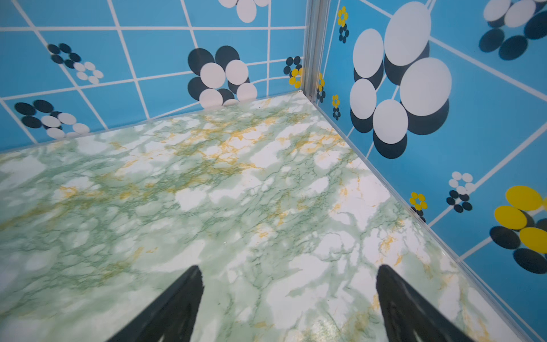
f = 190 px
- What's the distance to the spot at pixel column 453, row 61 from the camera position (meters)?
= 0.247
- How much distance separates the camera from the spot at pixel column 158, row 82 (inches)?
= 16.2
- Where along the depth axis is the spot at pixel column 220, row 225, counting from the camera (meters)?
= 0.275
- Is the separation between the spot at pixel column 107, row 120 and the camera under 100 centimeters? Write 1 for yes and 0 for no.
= 1
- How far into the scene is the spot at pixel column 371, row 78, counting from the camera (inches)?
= 14.6
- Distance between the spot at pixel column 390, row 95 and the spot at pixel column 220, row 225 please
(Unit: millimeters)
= 352
